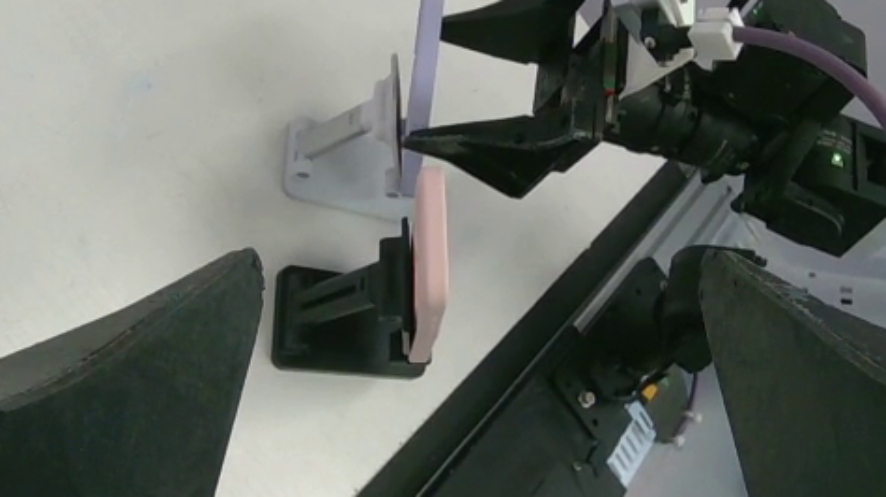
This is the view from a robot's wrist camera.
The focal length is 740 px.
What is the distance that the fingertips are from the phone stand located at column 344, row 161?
42.5 cm.
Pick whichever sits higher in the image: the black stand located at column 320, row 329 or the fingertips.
The fingertips.
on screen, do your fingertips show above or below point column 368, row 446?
Above.
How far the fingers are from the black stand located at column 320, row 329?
36.7 cm.
